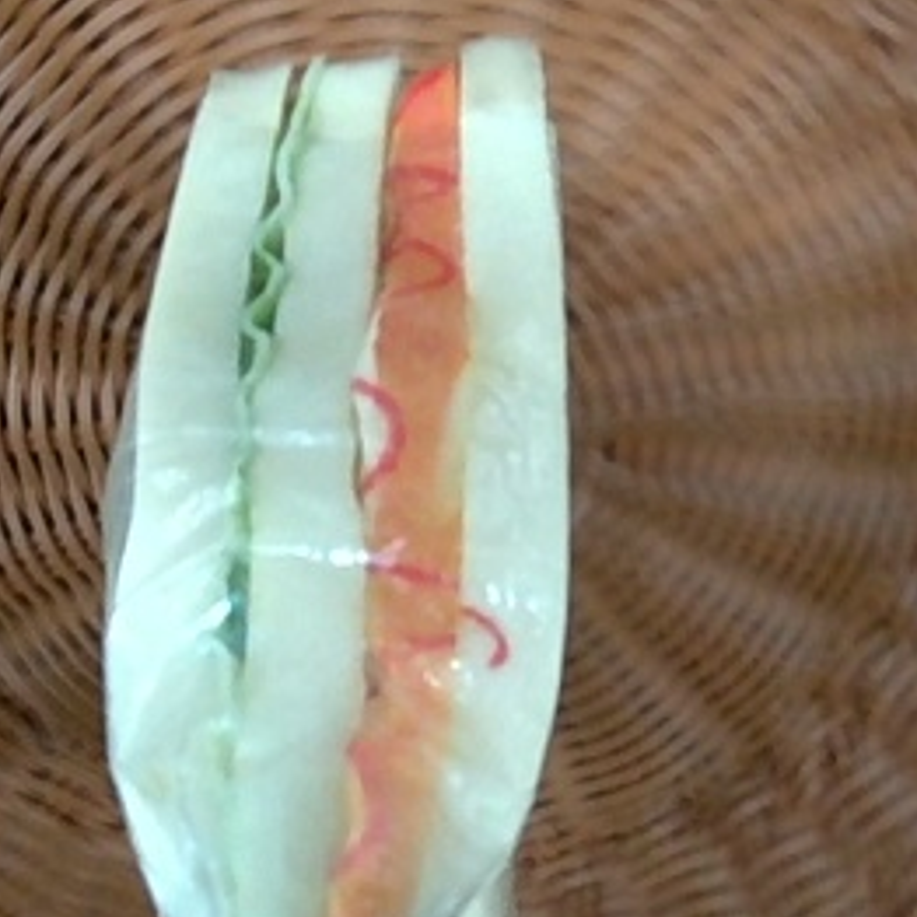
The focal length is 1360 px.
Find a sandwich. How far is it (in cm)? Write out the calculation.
Position in the image: (334, 638)
Opposite edges: (106, 670), (558, 670)
Span in the image = 558 - 106 = 452 px
Actual span ~ 4.4 cm
Distance = focal length * actual span / span in the image = 1360 * 4.4 / 452 = 13.2 cm
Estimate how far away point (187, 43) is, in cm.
24.8
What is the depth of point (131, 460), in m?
0.15
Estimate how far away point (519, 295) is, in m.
0.15
